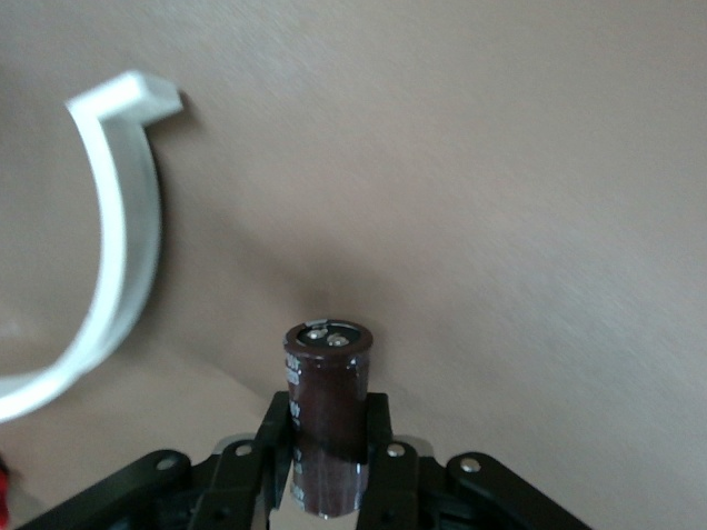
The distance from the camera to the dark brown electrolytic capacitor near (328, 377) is 12.8 cm.
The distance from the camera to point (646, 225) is 15.5 cm.
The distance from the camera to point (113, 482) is 10.2 cm.
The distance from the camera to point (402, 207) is 15.7 cm.
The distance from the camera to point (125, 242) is 14.0 cm.
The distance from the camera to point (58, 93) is 15.2 cm.
